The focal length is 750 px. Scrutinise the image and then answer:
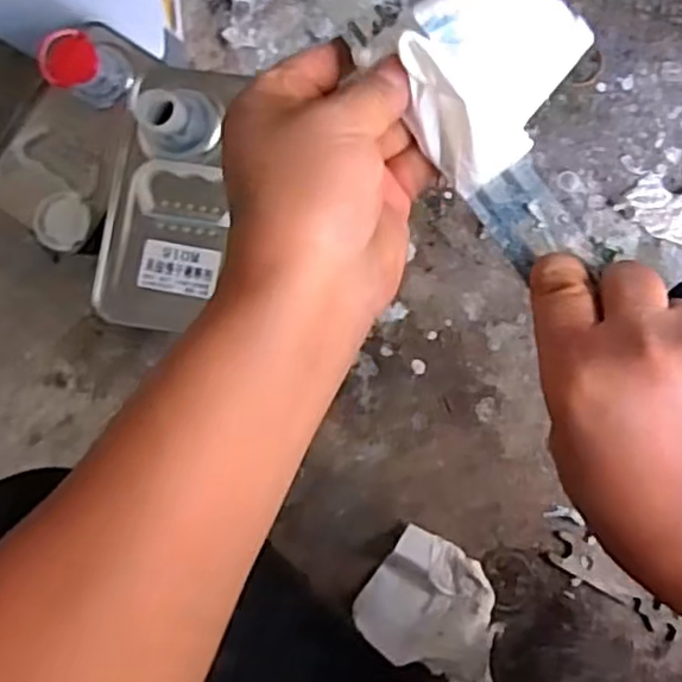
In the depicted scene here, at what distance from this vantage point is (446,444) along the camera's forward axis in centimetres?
71.9

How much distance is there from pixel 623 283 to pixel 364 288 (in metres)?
0.10

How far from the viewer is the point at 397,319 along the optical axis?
724 mm

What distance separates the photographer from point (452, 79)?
0.987 ft

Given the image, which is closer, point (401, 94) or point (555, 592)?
point (401, 94)

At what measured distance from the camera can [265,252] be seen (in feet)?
0.91

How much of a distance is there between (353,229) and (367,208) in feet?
0.03

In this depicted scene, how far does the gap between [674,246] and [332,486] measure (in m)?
0.39

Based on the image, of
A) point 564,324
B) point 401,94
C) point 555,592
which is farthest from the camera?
point 555,592

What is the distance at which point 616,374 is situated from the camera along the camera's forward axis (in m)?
0.25

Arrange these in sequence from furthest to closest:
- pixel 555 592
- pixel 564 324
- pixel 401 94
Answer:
pixel 555 592
pixel 401 94
pixel 564 324

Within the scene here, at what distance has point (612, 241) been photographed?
67.1 cm

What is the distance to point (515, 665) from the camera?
0.70 metres

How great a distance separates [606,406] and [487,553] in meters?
0.48

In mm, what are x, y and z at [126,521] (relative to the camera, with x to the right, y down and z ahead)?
(-70, 59, 286)

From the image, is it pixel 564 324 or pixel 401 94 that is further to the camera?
pixel 401 94

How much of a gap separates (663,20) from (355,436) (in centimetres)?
50.2

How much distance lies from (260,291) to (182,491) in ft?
0.24

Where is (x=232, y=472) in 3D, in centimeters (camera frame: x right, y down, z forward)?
(-3.6, 4.5, 29.2)

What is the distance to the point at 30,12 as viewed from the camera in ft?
1.96

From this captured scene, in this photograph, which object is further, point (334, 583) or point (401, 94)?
point (334, 583)

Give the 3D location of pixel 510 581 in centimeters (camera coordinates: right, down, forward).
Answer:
(15.7, 21.2, 69.6)

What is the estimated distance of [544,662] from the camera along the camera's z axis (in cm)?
69.2
